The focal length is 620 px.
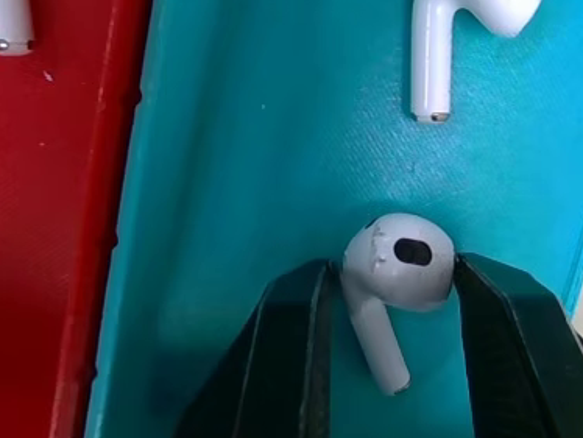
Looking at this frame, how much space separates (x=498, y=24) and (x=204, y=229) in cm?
5.9

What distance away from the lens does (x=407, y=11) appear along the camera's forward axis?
0.10 m

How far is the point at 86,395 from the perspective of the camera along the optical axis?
0.287 feet

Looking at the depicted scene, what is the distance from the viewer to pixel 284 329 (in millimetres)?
73

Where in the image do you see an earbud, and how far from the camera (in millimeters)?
(395, 270), 91 millimeters

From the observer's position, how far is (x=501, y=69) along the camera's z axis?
10.3 centimetres

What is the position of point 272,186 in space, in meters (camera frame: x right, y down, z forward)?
(-0.003, -0.006, 0.106)

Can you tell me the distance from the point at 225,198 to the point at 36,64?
0.04 meters

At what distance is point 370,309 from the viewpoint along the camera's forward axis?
0.10 meters

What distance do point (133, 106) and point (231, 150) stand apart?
1.03 inches

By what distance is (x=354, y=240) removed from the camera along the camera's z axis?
0.340 feet

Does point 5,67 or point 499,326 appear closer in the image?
point 499,326

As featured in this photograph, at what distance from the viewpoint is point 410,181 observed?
0.357ft

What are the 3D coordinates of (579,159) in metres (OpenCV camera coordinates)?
(0.054, -0.011, 0.107)

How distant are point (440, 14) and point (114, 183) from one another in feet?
0.19

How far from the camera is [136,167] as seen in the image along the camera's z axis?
0.08 m
